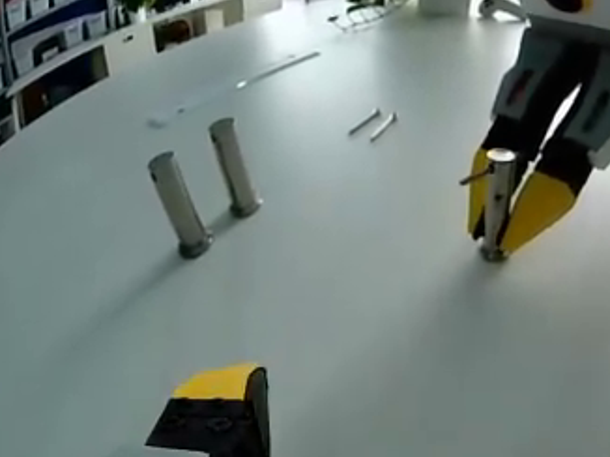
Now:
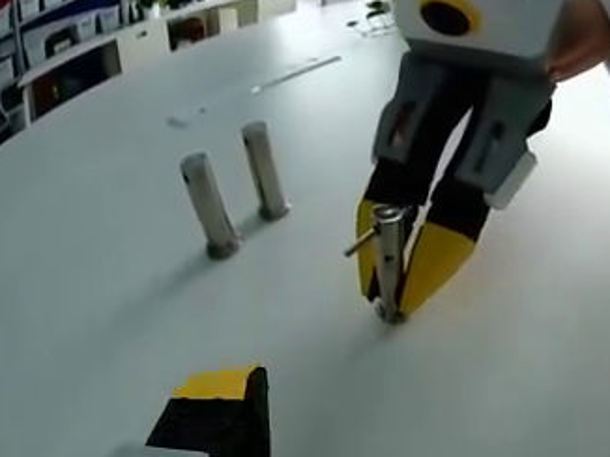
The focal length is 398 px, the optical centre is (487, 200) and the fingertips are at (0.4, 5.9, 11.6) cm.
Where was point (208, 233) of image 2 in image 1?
[179, 232]
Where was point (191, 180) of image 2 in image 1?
[159, 180]
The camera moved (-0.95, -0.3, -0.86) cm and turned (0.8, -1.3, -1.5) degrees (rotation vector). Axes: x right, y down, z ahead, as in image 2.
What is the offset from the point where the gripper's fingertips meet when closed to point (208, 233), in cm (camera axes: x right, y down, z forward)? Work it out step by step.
Match in image 1: (179, 232)
Lens distortion: too large to triangulate
Estimated depth ≈ 20.1 cm
Right of the camera ≈ -17.2 cm
Down from the camera ≈ 2.0 cm
From the fingertips = (right, down, depth) - fingertips = (-17.2, 2.0, 20.1) - (0.4, 5.9, 11.6) = (-17.6, -3.9, 8.5) cm
Is that point where the fingertips would close? no
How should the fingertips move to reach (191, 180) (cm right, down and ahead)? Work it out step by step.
Match in image 1: (159, 180)
Lens distortion: too large to triangulate
Estimated depth ≈ 18.0 cm
Right of the camera ≈ -16.8 cm
Down from the camera ≈ -1.1 cm
From the fingertips = (right, down, depth) - fingertips = (-16.8, -1.1, 18.0) - (0.4, 5.9, 11.6) = (-17.2, -7.0, 6.4) cm
Is that point where the fingertips would close? no
